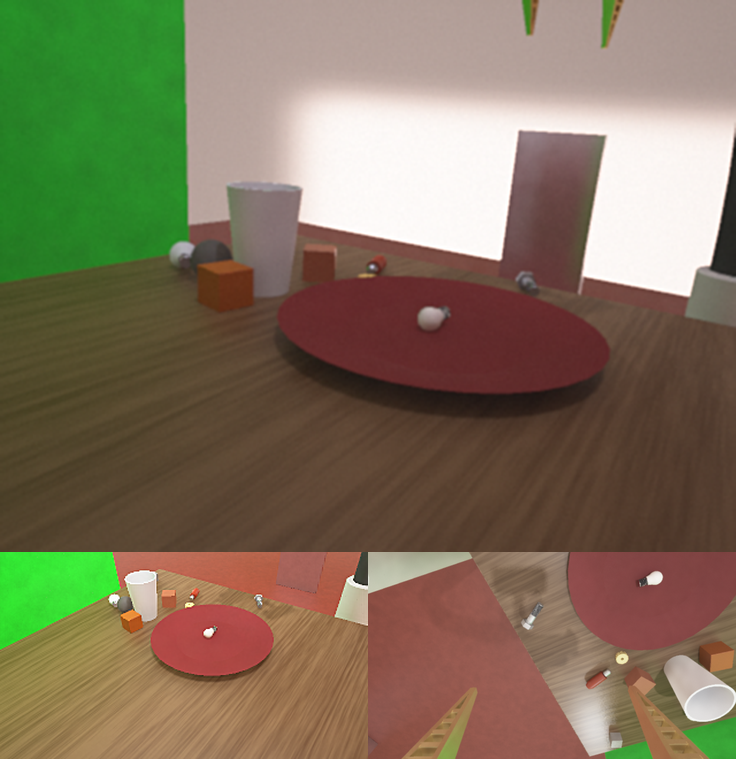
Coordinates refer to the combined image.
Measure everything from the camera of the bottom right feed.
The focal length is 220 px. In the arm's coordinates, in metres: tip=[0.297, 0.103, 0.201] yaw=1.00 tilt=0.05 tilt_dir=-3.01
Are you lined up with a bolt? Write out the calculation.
Bolt: at (532, 617)
Where the gripper would land: (556, 592)
Gap right in the picture: about -0.039 m
Gap up in the picture: about -0.035 m
Picture right, in the arm's axes = (cos(yaw), sin(yaw)) = (cos(1.00), sin(1.00)) = (0.540, 0.841)
Picture up, in the arm's axes = (-sin(yaw), cos(yaw)) = (-0.841, 0.540)
Move = gap right * picture right + gap up * picture up = -0.039 * (0.540, 0.841) + (-0.035) * (-0.841, 0.540) = (0.008, -0.052) m
Target = tip + move = (0.297, 0.103) + (0.008, -0.052) = (0.305, 0.051) m
Distance to move = sqrt(0.008^2 + (-0.052)^2) = 0.053 m
Lined up (within 0.02 m)? 0.053 >= 0.02, so no
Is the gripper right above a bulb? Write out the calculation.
Bulb: at (651, 579)
Where the gripper would land: (556, 592)
Gap right in the picture: about 0.140 m
Gap up in the picture: about 0.024 m
Picture right, in the arm's axes = (cos(yaw), sin(yaw)) = (cos(1.00), sin(1.00)) = (0.540, 0.841)
Picture up, in the arm's axes = (-sin(yaw), cos(yaw)) = (-0.841, 0.540)
Move = gap right * picture right + gap up * picture up = 0.140 * (0.540, 0.841) + 0.024 * (-0.841, 0.540) = (0.055, 0.131) m
Target = tip + move = (0.297, 0.103) + (0.055, 0.131) = (0.352, 0.234) m
Distance to move = sqrt(0.055^2 + 0.131^2) = 0.142 m
Lined up (within 0.02 m)? 0.142 >= 0.02, so no
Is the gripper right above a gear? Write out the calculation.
Gear: at (622, 657)
Where the gripper would land: (556, 592)
Gap right in the picture: about 0.120 m
Gap up in the picture: about -0.114 m
Picture right, in the arm's axes = (cos(yaw), sin(yaw)) = (cos(1.00), sin(1.00)) = (0.540, 0.841)
Picture up, in the arm's axes = (-sin(yaw), cos(yaw)) = (-0.841, 0.540)
Move = gap right * picture right + gap up * picture up = 0.120 * (0.540, 0.841) + (-0.114) * (-0.841, 0.540) = (0.161, 0.039) m
Target = tip + move = (0.297, 0.103) + (0.161, 0.039) = (0.458, 0.142) m
Distance to move = sqrt(0.161^2 + 0.039^2) = 0.166 m
Lined up (within 0.02 m)? 0.166 >= 0.02, so no
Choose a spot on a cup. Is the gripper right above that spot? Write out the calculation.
Cup: at (695, 680)
Where the gripper would land: (556, 592)
Gap right in the picture: about 0.212 m
Gap up in the picture: about -0.112 m
Picture right, in the arm's axes = (cos(yaw), sin(yaw)) = (cos(1.00), sin(1.00)) = (0.540, 0.841)
Picture up, in the arm's axes = (-sin(yaw), cos(yaw)) = (-0.841, 0.540)
Move = gap right * picture right + gap up * picture up = 0.212 * (0.540, 0.841) + (-0.112) * (-0.841, 0.540) = (0.209, 0.118) m
Target = tip + move = (0.297, 0.103) + (0.209, 0.118) = (0.506, 0.221) m
Distance to move = sqrt(0.209^2 + 0.118^2) = 0.240 m
Lined up (within 0.02 m)? 0.240 >= 0.02, so no
